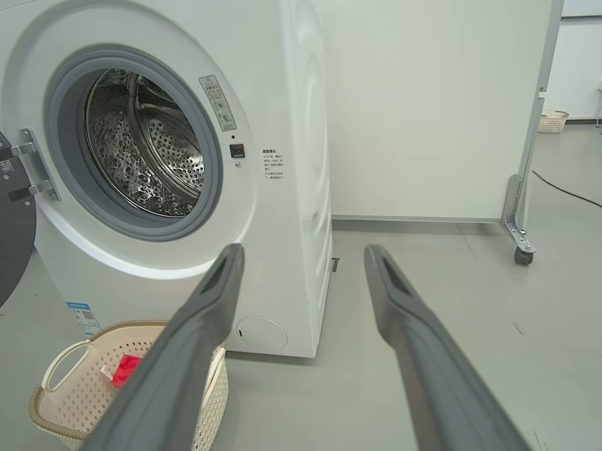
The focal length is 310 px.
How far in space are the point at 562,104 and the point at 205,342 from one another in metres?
3.691

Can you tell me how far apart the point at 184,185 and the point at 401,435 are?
2.476 feet

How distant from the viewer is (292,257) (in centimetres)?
53.0

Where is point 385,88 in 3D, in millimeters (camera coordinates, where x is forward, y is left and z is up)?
(933, -241, 402)

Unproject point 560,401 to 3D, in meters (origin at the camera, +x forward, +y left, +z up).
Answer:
(0.541, -0.474, -0.322)

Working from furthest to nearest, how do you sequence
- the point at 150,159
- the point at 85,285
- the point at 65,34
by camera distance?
1. the point at 150,159
2. the point at 85,285
3. the point at 65,34

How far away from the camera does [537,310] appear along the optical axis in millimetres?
763

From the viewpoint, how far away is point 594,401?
53.4 centimetres

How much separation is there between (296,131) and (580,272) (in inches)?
37.88

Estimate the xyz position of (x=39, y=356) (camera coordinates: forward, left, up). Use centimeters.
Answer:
(70.9, 65.3, -32.5)

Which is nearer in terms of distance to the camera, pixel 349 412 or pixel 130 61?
pixel 130 61

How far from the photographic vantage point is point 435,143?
3.202ft

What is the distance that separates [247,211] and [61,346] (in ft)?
2.133

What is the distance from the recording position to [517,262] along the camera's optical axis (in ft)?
3.100

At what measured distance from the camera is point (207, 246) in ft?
1.860

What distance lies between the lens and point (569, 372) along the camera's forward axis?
596 millimetres

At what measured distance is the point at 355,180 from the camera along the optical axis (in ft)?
3.510

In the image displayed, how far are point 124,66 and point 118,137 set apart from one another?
0.961ft

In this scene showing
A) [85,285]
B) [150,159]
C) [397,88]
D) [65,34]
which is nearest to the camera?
[65,34]

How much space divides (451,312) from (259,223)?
1.869 feet

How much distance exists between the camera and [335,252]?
1.084 meters

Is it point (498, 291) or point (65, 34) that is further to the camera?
point (498, 291)
